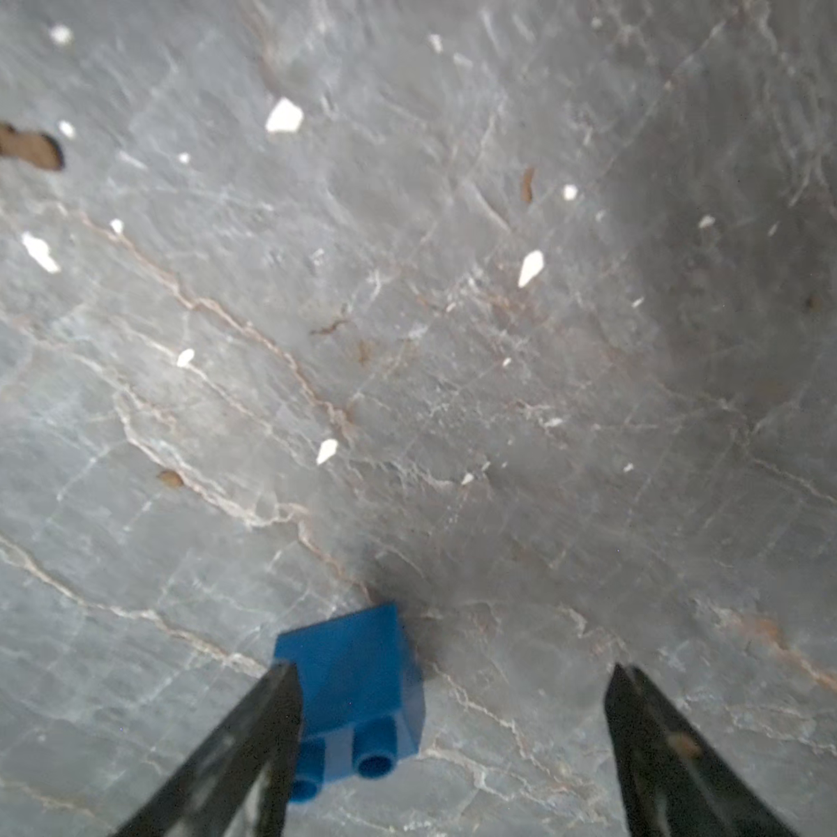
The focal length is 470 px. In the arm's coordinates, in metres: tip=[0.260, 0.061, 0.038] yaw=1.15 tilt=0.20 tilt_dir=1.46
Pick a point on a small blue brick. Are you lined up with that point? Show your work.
Small blue brick: pixel (363, 707)
Going straight down, the gripper lands at: (443, 577)
Error right in the picture ≈ -0.021 m
Error up in the picture ≈ -0.008 m
Picture right, in the arm's axes = (cos(yaw), sin(yaw)) = (cos(1.15), sin(1.15)) = (0.408, 0.913)
Picture up, in the arm's axes = (-sin(yaw), cos(yaw)) = (-0.913, 0.408)
Move = error right × picture right + error up × picture up = -0.021 × (0.408, 0.913) + (-0.008) × (-0.913, 0.408) = (-0.001, -0.022) m
Goal = tip + move = (0.260, 0.061) + (-0.001, -0.022) = (0.259, 0.039) m
Length of the move = √((-0.001)² + (-0.022)²) = 0.022 m
Lined up (within 0.02 m)? 0.022 ≥ 0.02, so no
